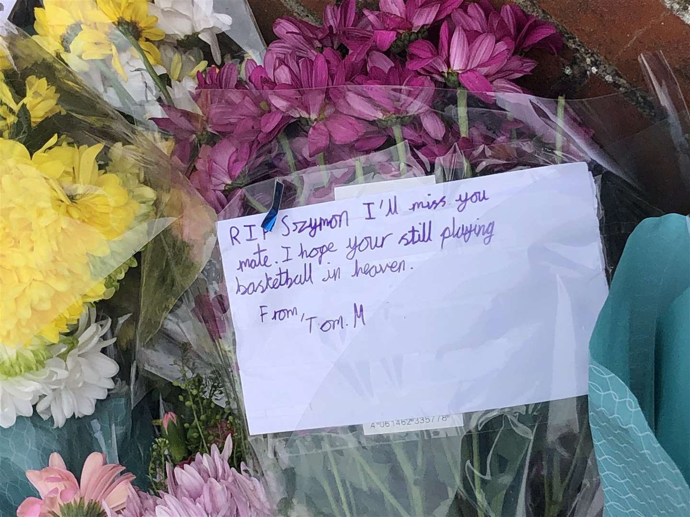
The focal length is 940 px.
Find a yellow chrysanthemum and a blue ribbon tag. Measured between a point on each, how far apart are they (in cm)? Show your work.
Yellow chrysanthemum: pixel (91, 191), depth ≈ 39.9 cm
Blue ribbon tag: pixel (273, 207), depth ≈ 41.0 cm
Gap in the image plane ≈ 7.7 cm
Depth gap = 41.0 - 39.9 = 1.1 cm
Total distance = sqrt(gap in the image plane^2 + depth gap^2) = sqrt(7.7^2 + 1.1^2) = 7.8 cm
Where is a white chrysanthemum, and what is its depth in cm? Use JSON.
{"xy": [78, 373], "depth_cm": 42.4}
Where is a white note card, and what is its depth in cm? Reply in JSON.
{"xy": [417, 301], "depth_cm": 40.2}
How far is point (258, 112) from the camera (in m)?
0.413
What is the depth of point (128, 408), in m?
0.451
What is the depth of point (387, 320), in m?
0.404
